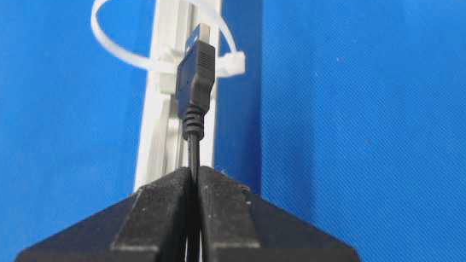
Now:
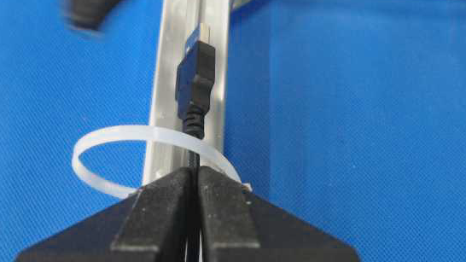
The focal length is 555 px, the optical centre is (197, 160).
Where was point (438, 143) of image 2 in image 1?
[413, 42]
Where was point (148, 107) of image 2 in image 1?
[153, 11]
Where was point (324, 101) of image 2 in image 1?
[312, 6]
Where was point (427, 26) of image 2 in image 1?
out of view
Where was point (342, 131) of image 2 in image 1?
[328, 31]
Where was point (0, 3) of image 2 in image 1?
out of view
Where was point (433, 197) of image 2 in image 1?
[408, 86]
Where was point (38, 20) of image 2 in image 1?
out of view
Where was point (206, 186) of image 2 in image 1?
on the gripper
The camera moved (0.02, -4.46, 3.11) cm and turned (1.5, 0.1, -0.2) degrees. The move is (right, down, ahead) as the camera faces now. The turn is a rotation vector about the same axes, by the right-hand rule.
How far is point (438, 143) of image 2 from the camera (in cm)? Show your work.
Same point in image 1: (413, 42)
Lens distortion: small
With the camera's turn undone = (413, 42) rotated by (-1.5, -0.1, 0.2) degrees = (411, 58)
Disparity in y = 58 − 143 = -85 px
Pixels from centre = 58 − 160 = -102 px
Depth = (focal length × move down − pixels from centre × move ahead) / disparity = (555 × (-4.46) − (-102) × 3.11) / (-85) = (-2475.3 − (-317.22)) / (-85) = -2158.08 / (-85) = 25.4 cm
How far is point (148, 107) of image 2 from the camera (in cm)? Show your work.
Same point in image 1: (153, 11)
Lens distortion: small
With the camera's turn undone = (153, 11) rotated by (-1.5, -0.1, 0.2) degrees = (153, 26)
Disparity in y = 26 − 107 = -81 px
Pixels from centre = 26 − 160 = -134 px
Depth = (focal length × move down − pixels from centre × move ahead) / disparity = (555 × (-4.46) − (-134) × 3.11) / (-81) = (-2475.3 − (-416.74)) / (-81) = -2058.56 / (-81) = 25.4 cm
